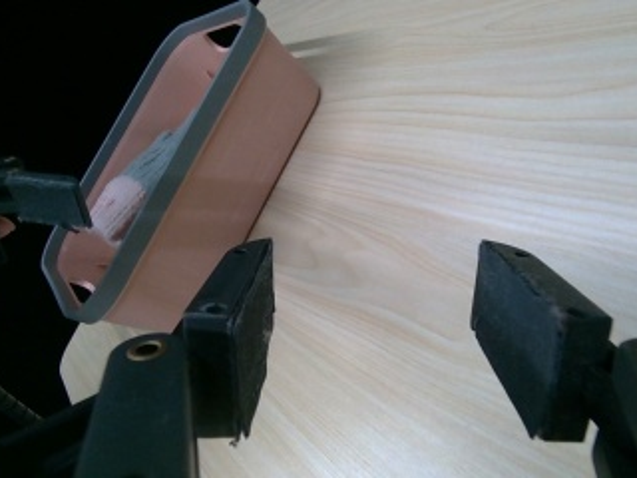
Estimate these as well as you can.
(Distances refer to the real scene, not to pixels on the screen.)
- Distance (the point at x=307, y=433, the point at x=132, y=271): 156mm
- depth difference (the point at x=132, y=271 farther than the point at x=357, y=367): 59mm
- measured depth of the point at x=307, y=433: 239mm
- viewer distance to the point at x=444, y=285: 218mm
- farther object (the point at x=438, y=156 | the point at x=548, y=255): The point at x=438, y=156
